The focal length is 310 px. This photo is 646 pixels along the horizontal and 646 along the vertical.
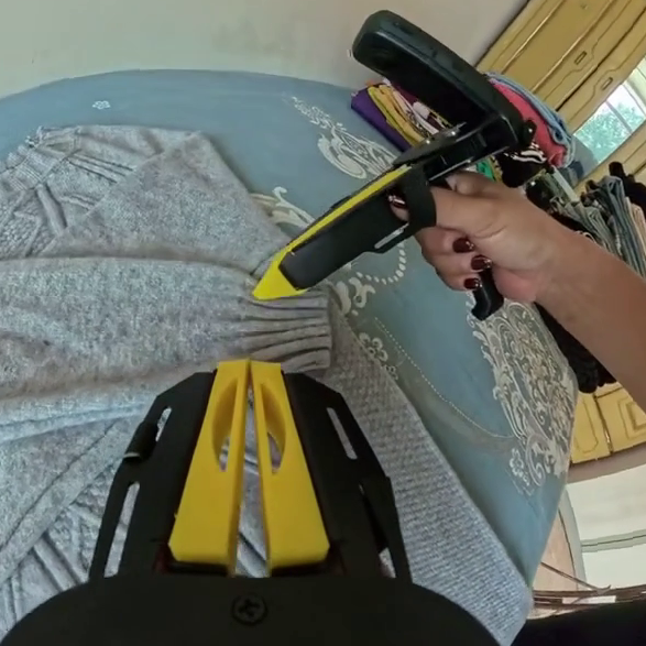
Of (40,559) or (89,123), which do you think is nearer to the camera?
(40,559)

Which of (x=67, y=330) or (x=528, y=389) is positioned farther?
(x=528, y=389)

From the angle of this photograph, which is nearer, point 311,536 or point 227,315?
point 311,536

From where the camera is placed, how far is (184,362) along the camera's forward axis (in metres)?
0.177

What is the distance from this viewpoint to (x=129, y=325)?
0.167m

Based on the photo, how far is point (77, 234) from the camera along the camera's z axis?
0.575 feet

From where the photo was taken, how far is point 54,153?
195 mm

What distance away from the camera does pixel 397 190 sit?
150 mm

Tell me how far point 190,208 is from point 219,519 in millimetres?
241

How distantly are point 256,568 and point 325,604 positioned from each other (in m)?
0.141

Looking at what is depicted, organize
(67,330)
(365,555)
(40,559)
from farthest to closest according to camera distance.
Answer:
(67,330), (40,559), (365,555)

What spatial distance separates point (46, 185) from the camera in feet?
0.597

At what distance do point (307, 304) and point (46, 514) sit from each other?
22.3 centimetres

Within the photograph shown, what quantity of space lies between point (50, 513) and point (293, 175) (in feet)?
1.320

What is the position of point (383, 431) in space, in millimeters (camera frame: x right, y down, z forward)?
(49, 82, 229)

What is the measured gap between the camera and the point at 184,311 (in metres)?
0.191

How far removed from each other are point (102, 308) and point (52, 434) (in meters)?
0.085

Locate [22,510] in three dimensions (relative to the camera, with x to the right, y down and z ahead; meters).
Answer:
(-0.150, 0.092, 0.086)

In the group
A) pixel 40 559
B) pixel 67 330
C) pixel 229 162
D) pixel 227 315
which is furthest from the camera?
pixel 229 162

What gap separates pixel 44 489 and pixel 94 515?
3.1cm

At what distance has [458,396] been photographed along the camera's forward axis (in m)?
0.320

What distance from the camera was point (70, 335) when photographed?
144 millimetres

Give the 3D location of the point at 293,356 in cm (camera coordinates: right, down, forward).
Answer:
(-2.1, 2.3, 21.7)
